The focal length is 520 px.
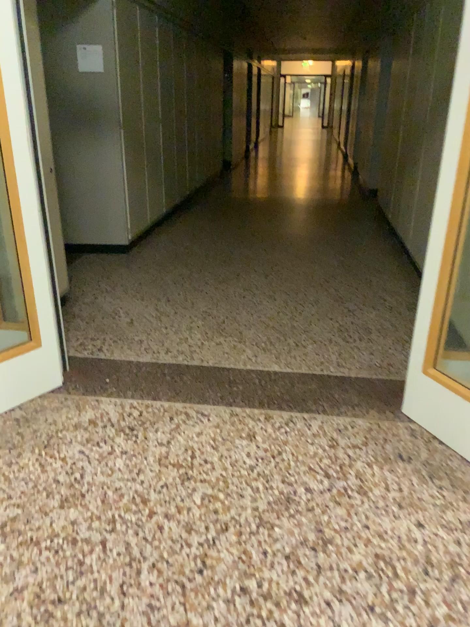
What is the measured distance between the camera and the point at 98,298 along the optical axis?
3863 mm

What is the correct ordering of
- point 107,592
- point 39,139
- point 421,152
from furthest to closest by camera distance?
point 421,152
point 39,139
point 107,592

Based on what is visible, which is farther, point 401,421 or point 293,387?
point 293,387

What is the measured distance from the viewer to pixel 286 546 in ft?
5.76

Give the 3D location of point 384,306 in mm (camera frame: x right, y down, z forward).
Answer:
(1084, -3, 3750)

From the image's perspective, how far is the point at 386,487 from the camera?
203cm

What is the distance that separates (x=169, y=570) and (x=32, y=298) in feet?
4.61

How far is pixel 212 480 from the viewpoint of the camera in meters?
2.06

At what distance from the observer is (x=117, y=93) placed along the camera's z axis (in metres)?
4.51

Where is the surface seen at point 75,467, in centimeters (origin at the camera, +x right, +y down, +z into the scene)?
(-64, 65, 211)

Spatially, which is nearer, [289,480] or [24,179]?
[289,480]

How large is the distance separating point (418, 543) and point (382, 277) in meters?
2.85

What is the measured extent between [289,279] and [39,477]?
8.83ft

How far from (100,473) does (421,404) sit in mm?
1426

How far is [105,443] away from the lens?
2262 mm

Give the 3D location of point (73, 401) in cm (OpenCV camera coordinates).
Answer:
(-79, 47, 256)

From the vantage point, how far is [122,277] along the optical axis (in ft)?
14.3

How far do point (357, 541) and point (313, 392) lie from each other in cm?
97

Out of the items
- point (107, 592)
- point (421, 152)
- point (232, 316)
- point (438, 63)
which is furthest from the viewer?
point (421, 152)

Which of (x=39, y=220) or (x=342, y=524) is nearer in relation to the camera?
(x=342, y=524)

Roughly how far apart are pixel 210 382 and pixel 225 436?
1.55 ft

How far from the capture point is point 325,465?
2.14m

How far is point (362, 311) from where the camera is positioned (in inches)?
144
